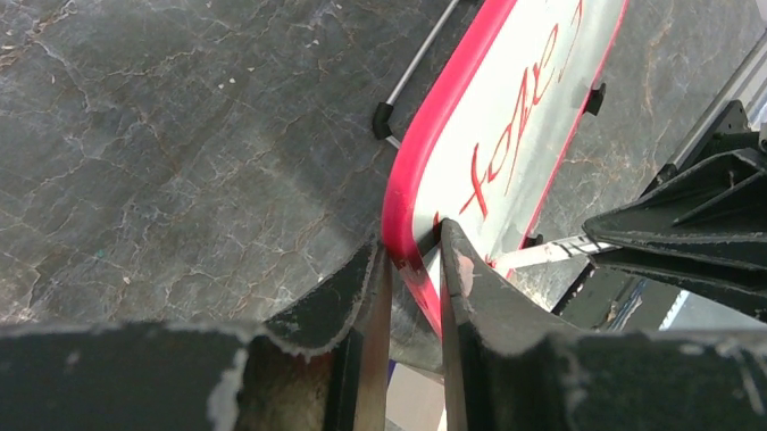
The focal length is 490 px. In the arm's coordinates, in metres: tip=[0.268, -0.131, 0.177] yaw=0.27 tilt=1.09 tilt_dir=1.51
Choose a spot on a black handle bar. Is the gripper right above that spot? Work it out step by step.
Black handle bar: pixel (383, 118)
Going straight down, the gripper lands at: (266, 228)
Error right in the image ~ 0.077 m
Error up in the image ~ 0.074 m
Image right, in the arm's axes = (cos(yaw), sin(yaw)) = (cos(0.27), sin(0.27)) = (0.964, 0.267)
Image up, in the arm's axes = (-sin(yaw), cos(yaw)) = (-0.267, 0.964)
Move = error right * image right + error up * image up = 0.077 * (0.964, 0.267) + 0.074 * (-0.267, 0.964) = (0.054, 0.092) m
Target = tip + move = (0.268, -0.131) + (0.054, 0.092) = (0.322, -0.039) m
Length of the move = sqrt(0.054**2 + 0.092**2) = 0.107 m
Lined up (within 0.02 m)? 0.107 >= 0.02, so no
